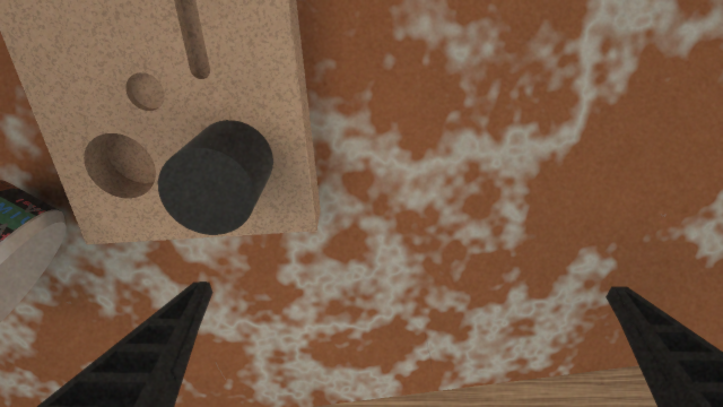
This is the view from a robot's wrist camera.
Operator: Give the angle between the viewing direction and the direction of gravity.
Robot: 26 degrees.
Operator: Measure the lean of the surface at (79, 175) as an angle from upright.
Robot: 90 degrees.
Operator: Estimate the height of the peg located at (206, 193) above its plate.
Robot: 0.038 m.
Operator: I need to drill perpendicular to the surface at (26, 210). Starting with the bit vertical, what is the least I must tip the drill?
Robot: 81 degrees.
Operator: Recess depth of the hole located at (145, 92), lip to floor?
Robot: 0.005 m.
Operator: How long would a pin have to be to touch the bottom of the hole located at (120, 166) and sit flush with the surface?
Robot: 0.019 m.
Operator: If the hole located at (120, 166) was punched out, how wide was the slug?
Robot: 0.032 m.
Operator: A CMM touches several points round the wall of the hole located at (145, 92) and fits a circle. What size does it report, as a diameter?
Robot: 0.016 m.
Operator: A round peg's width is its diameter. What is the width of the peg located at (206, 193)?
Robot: 0.035 m.
